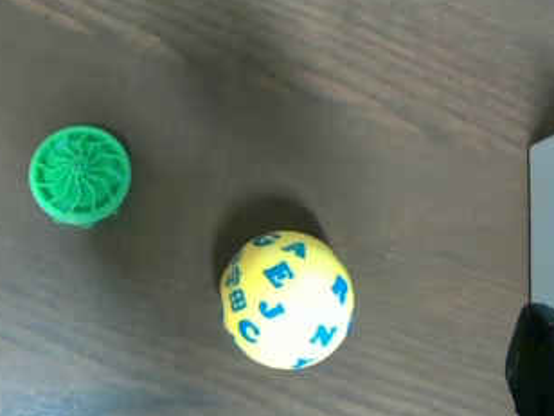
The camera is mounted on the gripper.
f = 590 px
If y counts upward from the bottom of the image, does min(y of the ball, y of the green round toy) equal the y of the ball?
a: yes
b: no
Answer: a: yes
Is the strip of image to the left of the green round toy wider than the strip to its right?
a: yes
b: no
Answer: b: no
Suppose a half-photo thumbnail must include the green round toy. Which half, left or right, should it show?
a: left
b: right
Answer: a: left
